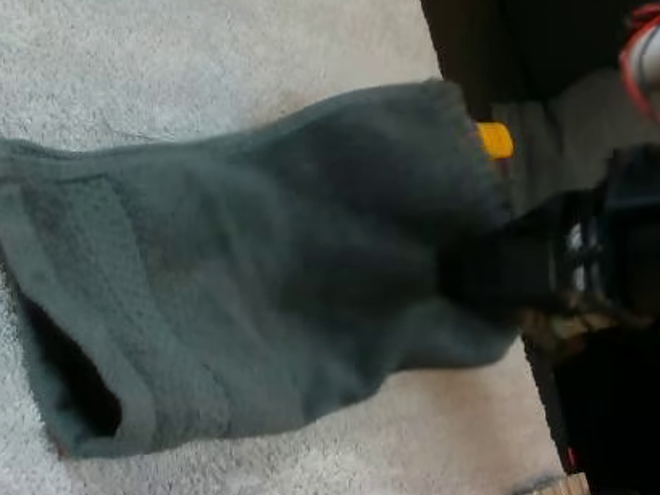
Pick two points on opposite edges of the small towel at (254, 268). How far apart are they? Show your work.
True span: about 13.8 cm
Endpoints: (236, 135), (276, 430)
Span in pixels = sqrt((276 - 236)^2 + (430 - 135)^2) = 298 px
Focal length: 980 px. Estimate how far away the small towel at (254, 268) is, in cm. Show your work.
Depth = focal length * true span / span in pixels = 980 * 13.8 / 298 = 45.4 cm
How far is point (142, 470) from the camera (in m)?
0.372
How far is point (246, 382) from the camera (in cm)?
41.0
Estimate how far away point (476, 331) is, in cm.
48.9
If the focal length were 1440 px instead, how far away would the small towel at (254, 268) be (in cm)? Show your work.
Depth = focal length * true span / span in pixels = 1440 * 13.8 / 298 = 66.7 cm
